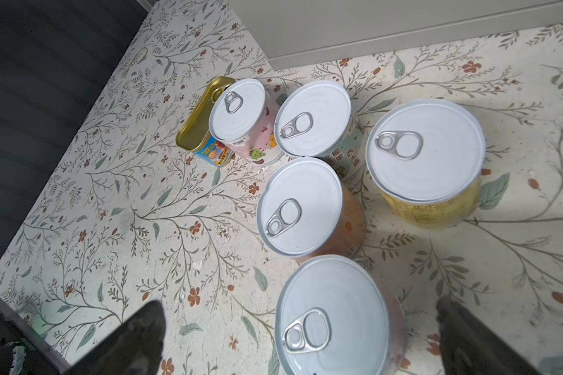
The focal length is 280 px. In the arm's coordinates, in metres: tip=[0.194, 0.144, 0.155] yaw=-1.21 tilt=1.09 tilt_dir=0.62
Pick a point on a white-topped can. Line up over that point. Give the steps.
White-topped can: pixel (341, 322)
Going straight down, the gripper lands at: (366, 327)
Error right in the picture ~ -0.015 m
Error up in the picture ~ 0.002 m
Picture right, in the arm's axes = (cos(yaw), sin(yaw)) = (cos(-1.21), sin(-1.21)) = (0.353, -0.936)
Picture up, in the arm's axes = (-sin(yaw), cos(yaw)) = (0.936, 0.353)
Move = error right * picture right + error up * picture up = -0.015 * (0.353, -0.936) + 0.002 * (0.936, 0.353) = (-0.003, 0.015) m
New position = tip + move = (0.194, 0.144) + (-0.003, 0.015) = (0.191, 0.159) m
Distance to move = sqrt((-0.003)**2 + 0.015**2) = 0.015 m
Lined up already (within 0.02 m)? 0.015 < 0.02, so yes
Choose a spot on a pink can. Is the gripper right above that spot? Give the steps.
Pink can: pixel (244, 111)
Going straight down, the gripper lands at: (366, 327)
Error right in the picture ~ -0.106 m
Error up in the picture ~ 0.190 m
Picture right, in the arm's axes = (cos(yaw), sin(yaw)) = (cos(-1.21), sin(-1.21)) = (0.353, -0.936)
Picture up, in the arm's axes = (-sin(yaw), cos(yaw)) = (0.936, 0.353)
Move = error right * picture right + error up * picture up = -0.106 * (0.353, -0.936) + 0.190 * (0.936, 0.353) = (0.140, 0.166) m
New position = tip + move = (0.194, 0.144) + (0.140, 0.166) = (0.334, 0.310) m
Distance to move = sqrt(0.140**2 + 0.166**2) = 0.217 m
Lined up (within 0.02 m)? 0.217 >= 0.02, so no
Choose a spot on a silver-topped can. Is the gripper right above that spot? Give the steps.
Silver-topped can: pixel (310, 215)
Going straight down, the gripper lands at: (366, 327)
Error right in the picture ~ -0.033 m
Error up in the picture ~ 0.069 m
Picture right, in the arm's axes = (cos(yaw), sin(yaw)) = (cos(-1.21), sin(-1.21)) = (0.353, -0.936)
Picture up, in the arm's axes = (-sin(yaw), cos(yaw)) = (0.936, 0.353)
Move = error right * picture right + error up * picture up = -0.033 * (0.353, -0.936) + 0.069 * (0.936, 0.353) = (0.053, 0.055) m
New position = tip + move = (0.194, 0.144) + (0.053, 0.055) = (0.247, 0.199) m
Distance to move = sqrt(0.053**2 + 0.055**2) = 0.076 m
Lined up (within 0.02 m)? 0.076 >= 0.02, so no
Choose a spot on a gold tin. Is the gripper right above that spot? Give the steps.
Gold tin: pixel (426, 144)
Going straight down, the gripper lands at: (366, 327)
Error right in the picture ~ 0.056 m
Error up in the picture ~ 0.101 m
Picture right, in the arm's axes = (cos(yaw), sin(yaw)) = (cos(-1.21), sin(-1.21)) = (0.353, -0.936)
Picture up, in the arm's axes = (-sin(yaw), cos(yaw)) = (0.936, 0.353)
Move = error right * picture right + error up * picture up = 0.056 * (0.353, -0.936) + 0.101 * (0.936, 0.353) = (0.114, -0.017) m
New position = tip + move = (0.194, 0.144) + (0.114, -0.017) = (0.308, 0.127) m
Distance to move = sqrt(0.114**2 + (-0.017)**2) = 0.115 m
Lined up (within 0.02 m)? 0.115 >= 0.02, so no
